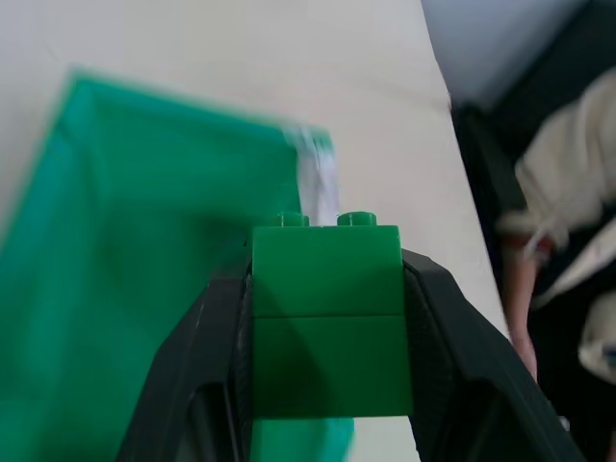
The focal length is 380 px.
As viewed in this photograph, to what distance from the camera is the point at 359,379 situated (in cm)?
7.7

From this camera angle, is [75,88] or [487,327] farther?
[75,88]

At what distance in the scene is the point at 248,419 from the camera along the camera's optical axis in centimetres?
7.1

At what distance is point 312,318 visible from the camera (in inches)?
3.11

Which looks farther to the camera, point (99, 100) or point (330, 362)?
point (99, 100)

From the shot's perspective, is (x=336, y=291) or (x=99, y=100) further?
(x=99, y=100)

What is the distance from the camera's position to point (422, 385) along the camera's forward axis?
0.070 metres

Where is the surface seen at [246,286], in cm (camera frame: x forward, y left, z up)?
(7.7, 1.1, -1.1)

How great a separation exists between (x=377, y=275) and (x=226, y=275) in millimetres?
32

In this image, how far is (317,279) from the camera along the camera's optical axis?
8.1 centimetres

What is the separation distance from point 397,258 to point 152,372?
0.053 meters

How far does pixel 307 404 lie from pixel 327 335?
14 millimetres

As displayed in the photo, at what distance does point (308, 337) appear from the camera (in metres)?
0.078

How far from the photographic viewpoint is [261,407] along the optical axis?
0.076 metres

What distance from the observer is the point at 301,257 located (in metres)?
0.082

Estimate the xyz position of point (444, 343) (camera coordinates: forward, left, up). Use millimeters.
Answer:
(61, -23, -18)

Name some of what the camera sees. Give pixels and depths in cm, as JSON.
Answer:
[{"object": "small dark-green plastic studded brick", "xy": [327, 317], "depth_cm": 7.9}]
